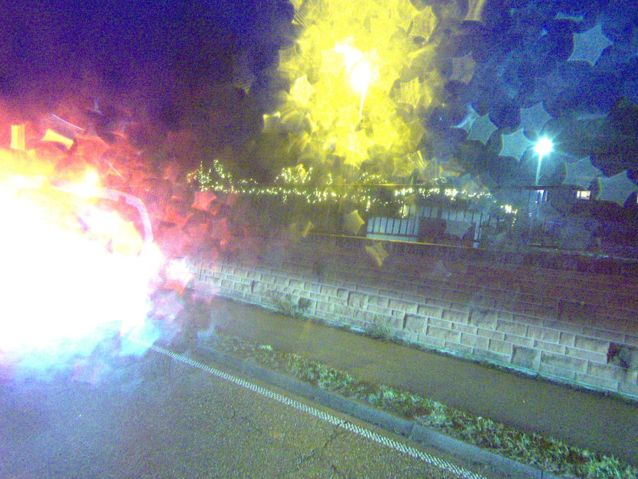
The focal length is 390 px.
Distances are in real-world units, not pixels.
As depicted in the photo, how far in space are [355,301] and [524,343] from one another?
2.82 meters

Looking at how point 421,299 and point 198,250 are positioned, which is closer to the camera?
point 421,299

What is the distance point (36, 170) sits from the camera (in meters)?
3.55

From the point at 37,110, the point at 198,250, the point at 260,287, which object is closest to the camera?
the point at 37,110

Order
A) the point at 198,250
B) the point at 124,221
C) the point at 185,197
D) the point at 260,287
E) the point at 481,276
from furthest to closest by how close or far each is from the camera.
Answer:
the point at 185,197, the point at 198,250, the point at 260,287, the point at 481,276, the point at 124,221

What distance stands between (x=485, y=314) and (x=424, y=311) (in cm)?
96

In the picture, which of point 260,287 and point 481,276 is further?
point 260,287

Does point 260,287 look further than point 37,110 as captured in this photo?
Yes

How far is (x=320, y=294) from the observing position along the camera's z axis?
7.70m

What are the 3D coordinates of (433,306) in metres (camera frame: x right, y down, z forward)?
(1.91, 1.08, 6.54)

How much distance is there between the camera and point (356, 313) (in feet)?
23.8

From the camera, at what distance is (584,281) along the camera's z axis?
18.0ft

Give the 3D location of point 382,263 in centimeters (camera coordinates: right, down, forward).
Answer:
(115, 41, 709)

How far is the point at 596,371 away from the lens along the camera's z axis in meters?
5.28

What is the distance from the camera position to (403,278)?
6.87 m

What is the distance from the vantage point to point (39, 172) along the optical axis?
357cm

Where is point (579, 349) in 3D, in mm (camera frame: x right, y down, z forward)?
(3622, 1472, 5425)

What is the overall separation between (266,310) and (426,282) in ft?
11.1

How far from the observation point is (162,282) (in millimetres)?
4509

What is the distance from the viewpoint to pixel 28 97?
3.34 m

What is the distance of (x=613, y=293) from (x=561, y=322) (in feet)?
2.42

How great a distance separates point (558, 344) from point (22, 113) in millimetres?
6730

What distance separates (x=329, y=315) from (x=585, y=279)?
4135 mm
